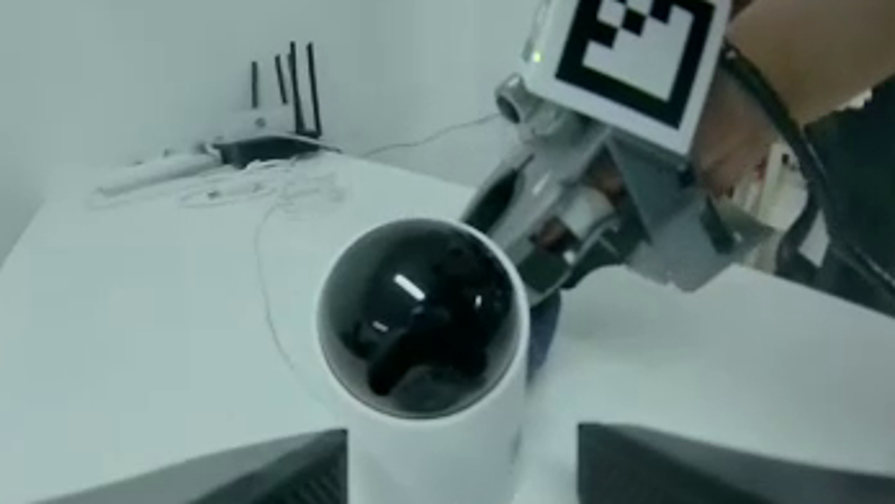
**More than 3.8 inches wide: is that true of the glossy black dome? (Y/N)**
N

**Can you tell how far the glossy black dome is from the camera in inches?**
4.0

